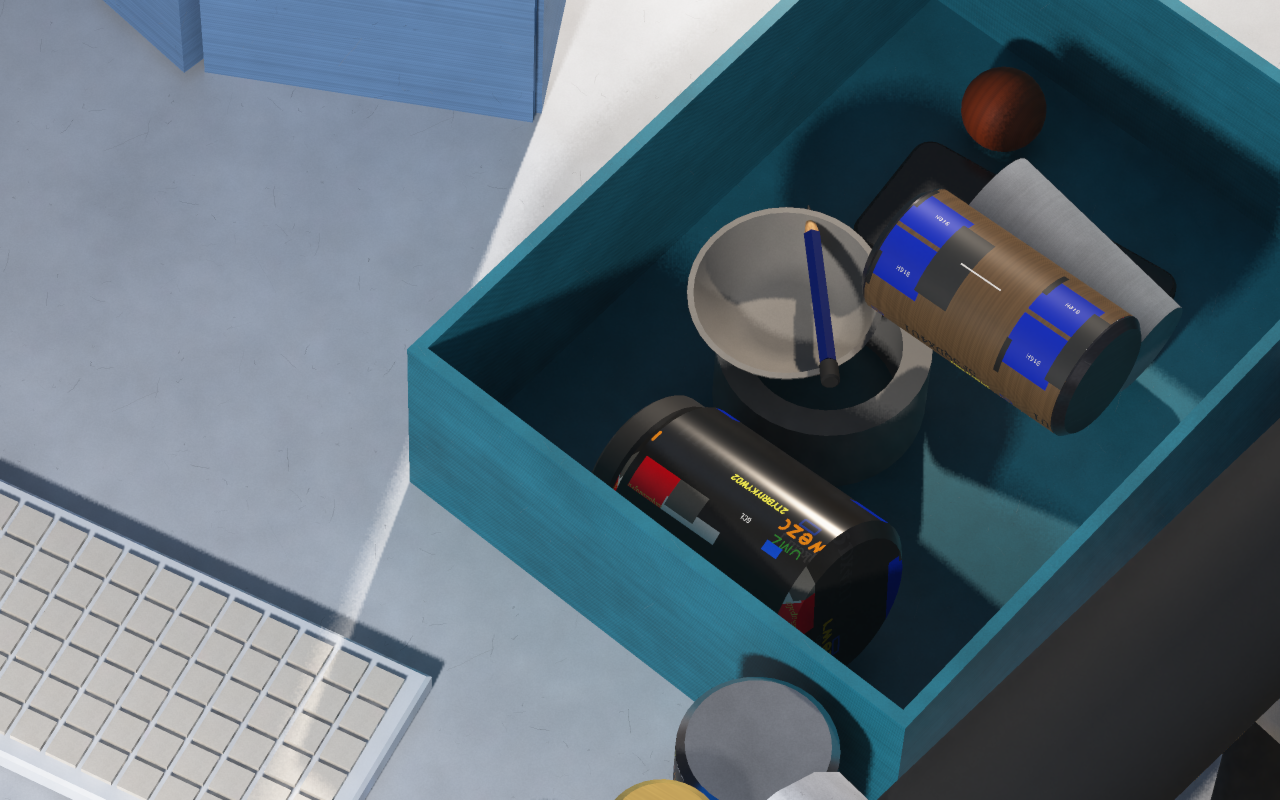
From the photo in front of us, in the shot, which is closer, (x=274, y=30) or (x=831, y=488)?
(x=831, y=488)

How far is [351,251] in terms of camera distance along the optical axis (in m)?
2.618

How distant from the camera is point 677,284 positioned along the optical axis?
2.609m

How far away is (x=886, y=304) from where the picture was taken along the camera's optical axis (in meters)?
2.476

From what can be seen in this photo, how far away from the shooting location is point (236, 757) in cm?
244.7

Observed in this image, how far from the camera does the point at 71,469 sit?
8.356 ft

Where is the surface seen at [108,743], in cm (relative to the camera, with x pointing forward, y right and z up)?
(245.3, -24.8, -16.0)

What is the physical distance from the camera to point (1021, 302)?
243.9cm

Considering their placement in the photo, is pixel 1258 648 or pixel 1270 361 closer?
pixel 1258 648

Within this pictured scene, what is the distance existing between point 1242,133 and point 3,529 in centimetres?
63.6

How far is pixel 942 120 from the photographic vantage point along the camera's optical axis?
266.6 cm

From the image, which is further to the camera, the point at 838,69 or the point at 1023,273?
the point at 838,69

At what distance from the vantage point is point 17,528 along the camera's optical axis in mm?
2509

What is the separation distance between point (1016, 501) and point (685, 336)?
0.605 ft

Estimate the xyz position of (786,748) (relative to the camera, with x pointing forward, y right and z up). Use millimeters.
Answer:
(2353, 65, -156)

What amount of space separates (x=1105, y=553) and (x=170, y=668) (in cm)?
44.1

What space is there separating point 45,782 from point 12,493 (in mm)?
154
